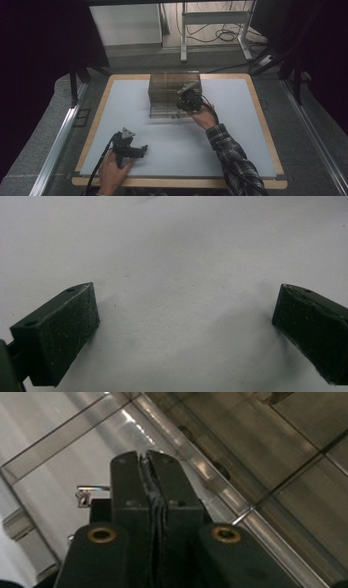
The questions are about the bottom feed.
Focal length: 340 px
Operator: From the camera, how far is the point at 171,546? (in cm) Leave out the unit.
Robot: 8.0
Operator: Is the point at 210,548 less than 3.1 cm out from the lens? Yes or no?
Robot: no
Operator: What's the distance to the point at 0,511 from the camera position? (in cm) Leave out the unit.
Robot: 16.4
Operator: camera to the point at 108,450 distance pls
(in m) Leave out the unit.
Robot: 0.185
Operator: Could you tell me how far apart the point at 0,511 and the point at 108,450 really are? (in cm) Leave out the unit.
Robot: 6.6
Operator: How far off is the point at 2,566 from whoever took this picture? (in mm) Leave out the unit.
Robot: 155
